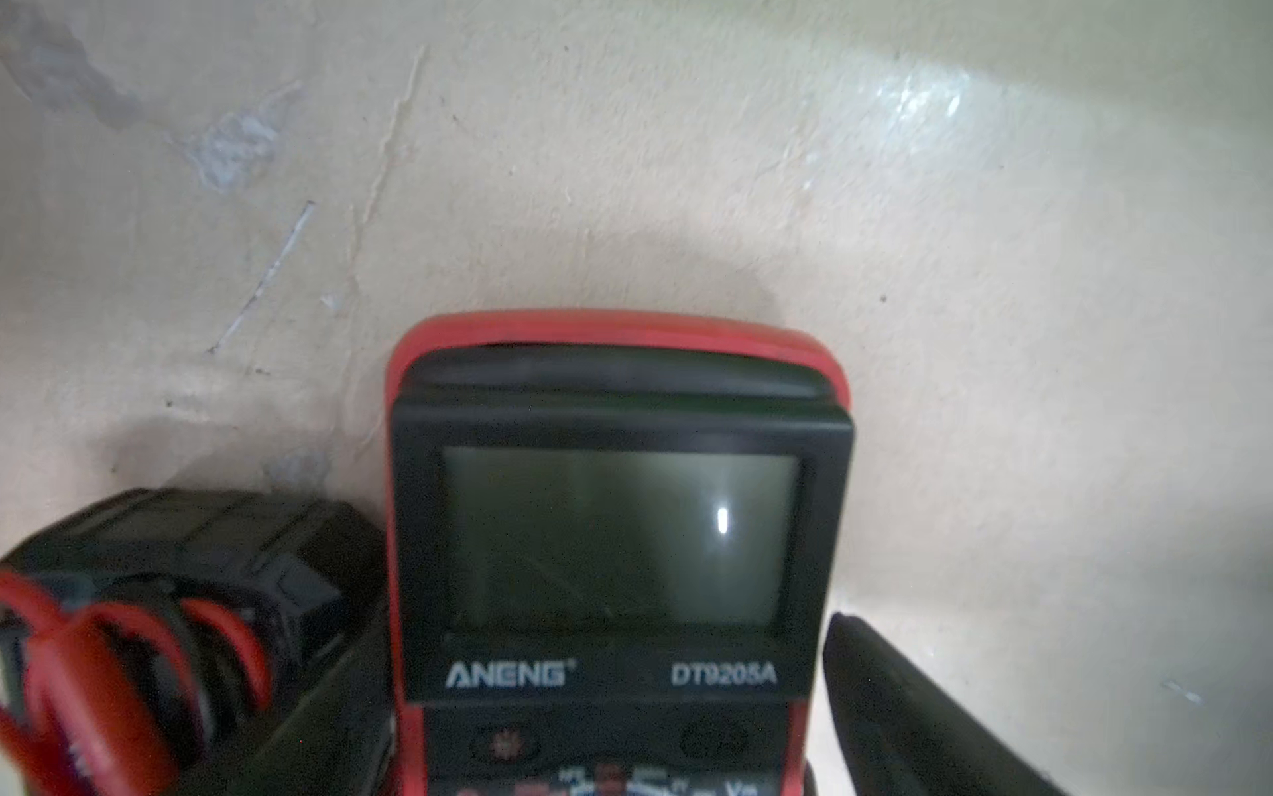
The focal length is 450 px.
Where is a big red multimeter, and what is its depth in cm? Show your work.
Location: (620, 454)
Edges: (388, 553), (832, 553)
Apparent size = 832 − 388 = 444 px
Real size ≈ 7.7 cm
Distance from the camera = focal length × real size / apparent size = 450 × 7.7 / 444 = 7.8 cm
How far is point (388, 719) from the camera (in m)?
0.089
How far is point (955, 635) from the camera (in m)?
0.121
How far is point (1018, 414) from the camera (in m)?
0.110
